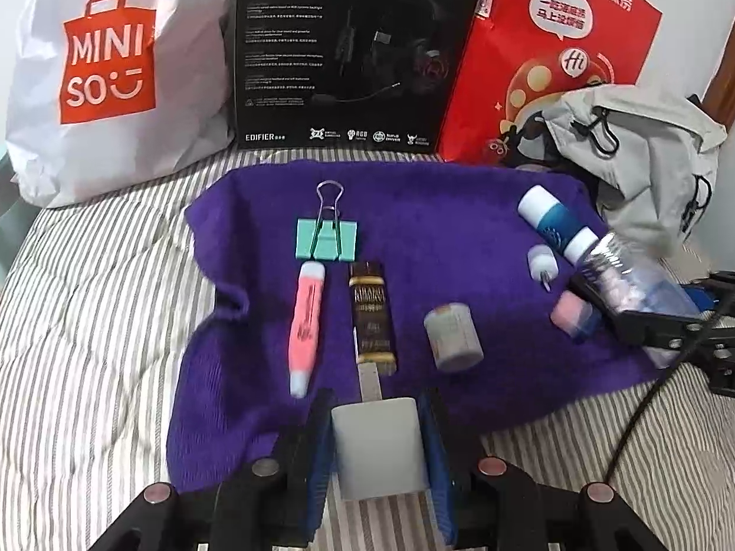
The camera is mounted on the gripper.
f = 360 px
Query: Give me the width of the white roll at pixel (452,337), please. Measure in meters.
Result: 0.028 meters
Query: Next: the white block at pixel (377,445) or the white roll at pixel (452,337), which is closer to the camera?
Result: the white block
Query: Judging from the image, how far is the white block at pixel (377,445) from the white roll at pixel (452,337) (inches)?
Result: 4.4 inches
